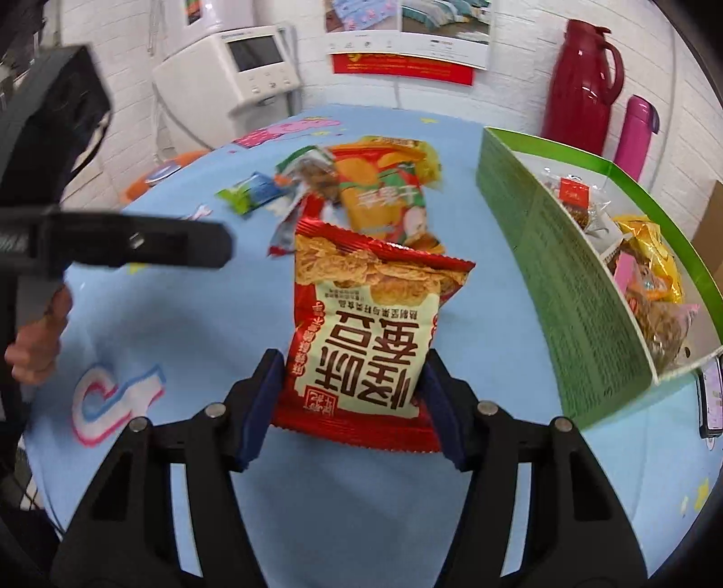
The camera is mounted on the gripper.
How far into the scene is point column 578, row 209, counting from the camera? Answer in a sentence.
I'd estimate 15.3 centimetres.
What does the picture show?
Black gripper fingers are around a red snack packet over a blue-covered table, with more packets behind it and a green-sided box of packets on the right.
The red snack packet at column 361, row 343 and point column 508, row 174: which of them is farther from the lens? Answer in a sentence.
The farther one is point column 508, row 174.
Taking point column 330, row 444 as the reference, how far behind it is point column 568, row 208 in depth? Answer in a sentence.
My estimate is 4.0 centimetres.
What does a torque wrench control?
How tightly a fastener is turned
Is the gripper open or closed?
The gripper is partly open, with its fingers on either side of a packet.
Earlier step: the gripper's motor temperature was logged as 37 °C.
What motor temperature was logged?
37 °C
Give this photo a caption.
A gripper picks among snack packets on a blue table.
